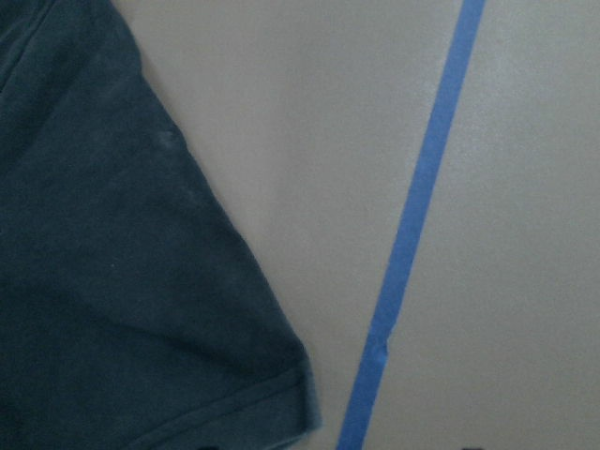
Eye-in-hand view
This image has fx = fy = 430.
In the actual world, pixel x=448, y=221 is how far from pixel x=7, y=423 in centimetres? Roughly is fine. Just the number.
=> 21
Pixel x=561, y=118 closer than 30 cm to the lens?
=> Yes.
Is pixel x=380, y=388 less than 30 cm out from the lens?
=> Yes.
Can you tell me whether pixel x=230, y=33 or pixel x=7, y=423 is closer to the camera?
=> pixel x=7, y=423
Say whether pixel x=448, y=221 is located less than 43 cm from the camera that shot this.
=> Yes.
Tell me if pixel x=361, y=101 is beyond 9 cm from the camera.
=> Yes.
Please tell me the depth of pixel x=298, y=197 as seen from the camera. In centimetres, please. Roughly is fine. Just the number.
=> 20
